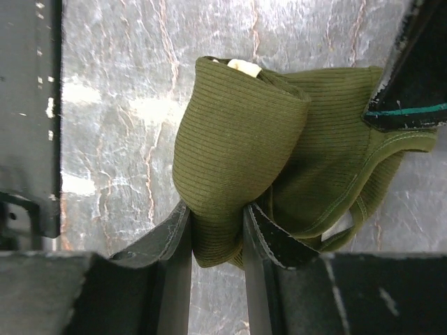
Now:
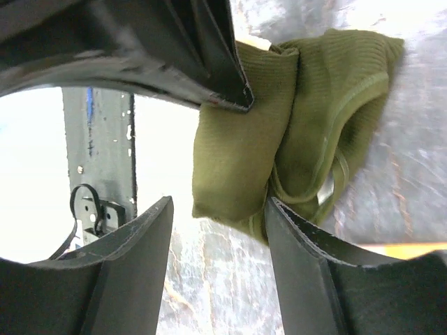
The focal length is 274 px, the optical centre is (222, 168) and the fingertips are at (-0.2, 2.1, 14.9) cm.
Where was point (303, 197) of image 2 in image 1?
[302, 235]
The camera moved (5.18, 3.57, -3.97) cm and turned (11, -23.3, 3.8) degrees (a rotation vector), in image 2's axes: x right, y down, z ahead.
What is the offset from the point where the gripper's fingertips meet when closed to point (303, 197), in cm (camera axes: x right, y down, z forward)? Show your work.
In image 1: (302, 235)
Lens distortion: small
Without the rotation = (302, 235) rotated by (-11, 23.3, -3.8) degrees = (471, 310)
Disparity in x = 471 − 303 = 168 px
Pixels from centre = 471 − 222 = 249 px
Depth = (focal length × move right − pixels from centre × move ahead) / disparity = (274 × 5.18 − 249 × (-3.97)) / 168 = (1419.32 − (-988.53)) / 168 = 2407.85 / 168 = 14.3 cm
Right of the camera = (x − centre x) × depth / focal length = (303 − 222) × 14.3 / 274 = 4.2 cm
Down from the camera = (y − centre y) × depth / focal length = (197 − 168) × 14.3 / 274 = 1.5 cm
From the fingertips = (right, down, depth) − fingertips = (4.2, 1.5, 14.3) − (-0.2, 2.1, 14.9) = (4.4, -0.6, -0.6) cm
Would closing now pinch that exact spot? maybe
